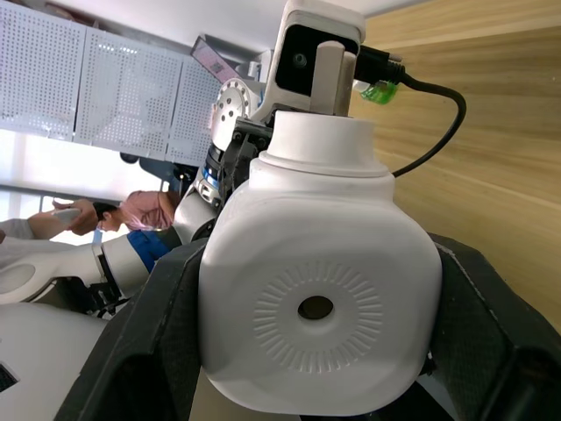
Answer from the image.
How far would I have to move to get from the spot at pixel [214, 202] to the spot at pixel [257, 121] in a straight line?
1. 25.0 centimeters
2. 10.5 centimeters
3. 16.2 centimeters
3
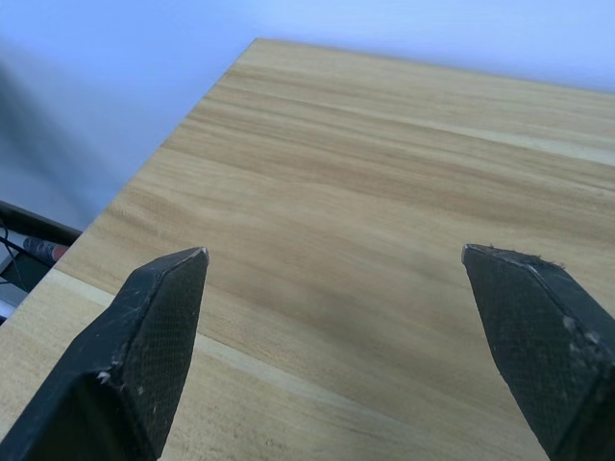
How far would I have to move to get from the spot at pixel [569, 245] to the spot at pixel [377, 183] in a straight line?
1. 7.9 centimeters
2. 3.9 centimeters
1
